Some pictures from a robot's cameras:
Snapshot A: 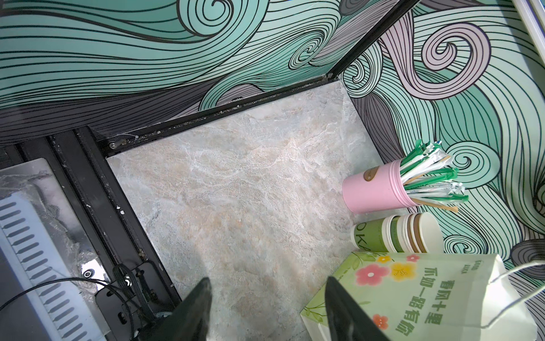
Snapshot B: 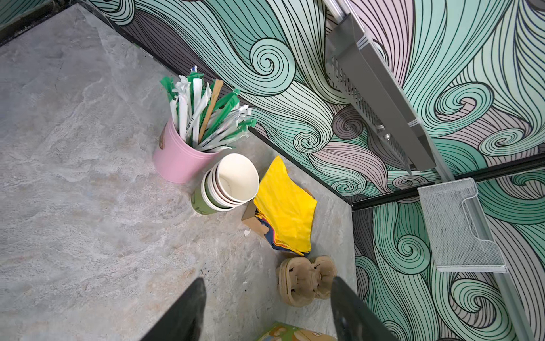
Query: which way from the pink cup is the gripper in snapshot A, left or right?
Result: left
